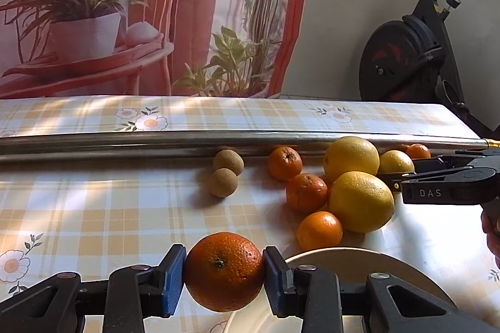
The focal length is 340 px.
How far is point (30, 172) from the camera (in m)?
0.295
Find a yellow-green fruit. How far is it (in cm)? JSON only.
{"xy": [359, 198], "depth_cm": 26.2}
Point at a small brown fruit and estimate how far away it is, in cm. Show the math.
Pixel: (222, 182)
Edges: (223, 168), (223, 197)
Span in the image = 197 − 168 = 29 px
True span ≈ 2.6 cm
Depth = focal length × true span ÷ span in the image = 340 × 2.6 ÷ 29 = 30.5 cm
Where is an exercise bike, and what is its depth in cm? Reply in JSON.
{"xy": [407, 59], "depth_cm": 108.2}
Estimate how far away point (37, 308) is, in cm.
7.7
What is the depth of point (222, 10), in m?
0.743
